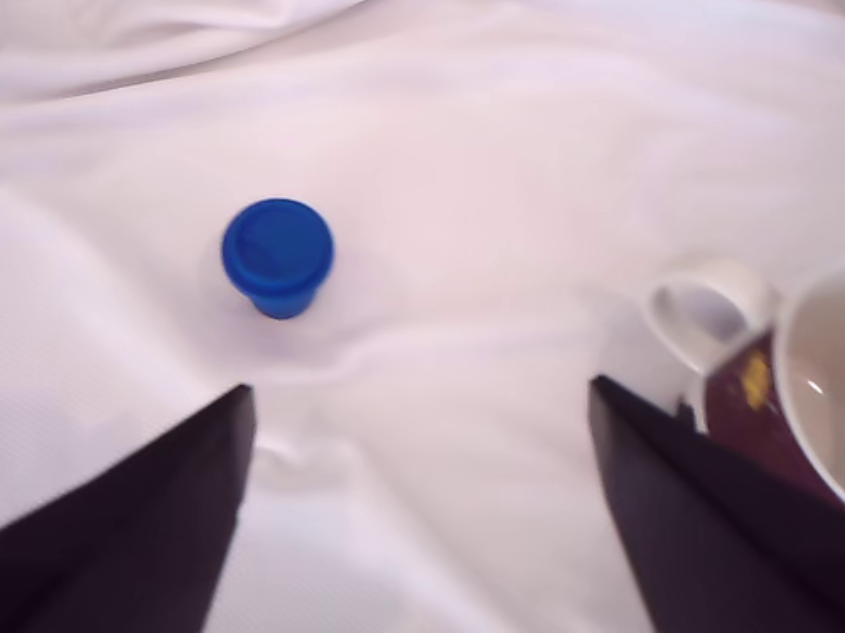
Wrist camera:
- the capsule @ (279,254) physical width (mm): 40
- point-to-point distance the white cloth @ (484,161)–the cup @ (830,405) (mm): 161
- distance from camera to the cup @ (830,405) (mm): 280
